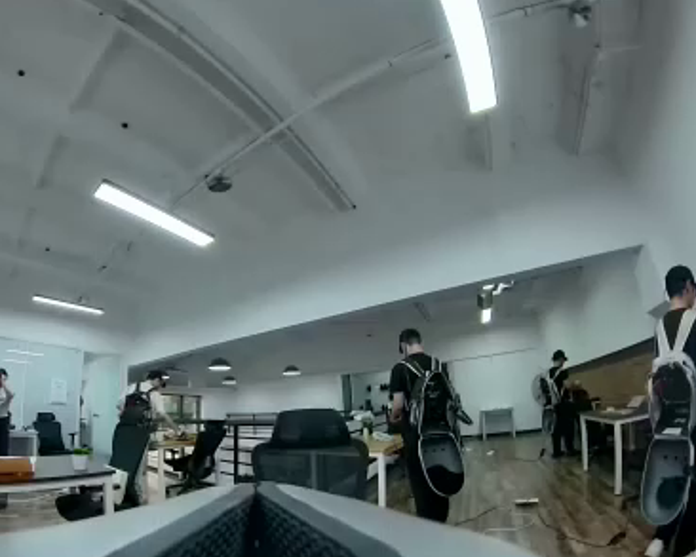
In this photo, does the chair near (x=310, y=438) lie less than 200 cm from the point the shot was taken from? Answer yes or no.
yes
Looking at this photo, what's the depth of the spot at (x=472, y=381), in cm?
Its depth is about 581.2 cm.
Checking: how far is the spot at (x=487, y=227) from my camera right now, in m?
It's about 2.904 m away.
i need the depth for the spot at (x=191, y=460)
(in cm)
Depth: 262.6 cm.
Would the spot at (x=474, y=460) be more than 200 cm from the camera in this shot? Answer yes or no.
yes
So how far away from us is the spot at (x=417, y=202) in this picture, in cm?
330.4 cm or so.
